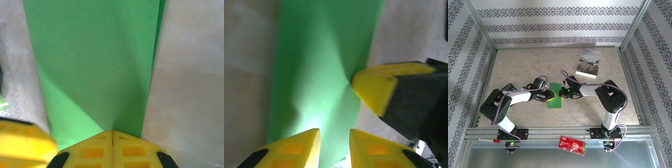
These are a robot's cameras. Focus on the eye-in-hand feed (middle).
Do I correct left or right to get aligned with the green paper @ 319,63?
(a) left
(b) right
a
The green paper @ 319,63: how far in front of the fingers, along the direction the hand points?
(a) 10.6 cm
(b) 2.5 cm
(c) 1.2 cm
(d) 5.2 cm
b
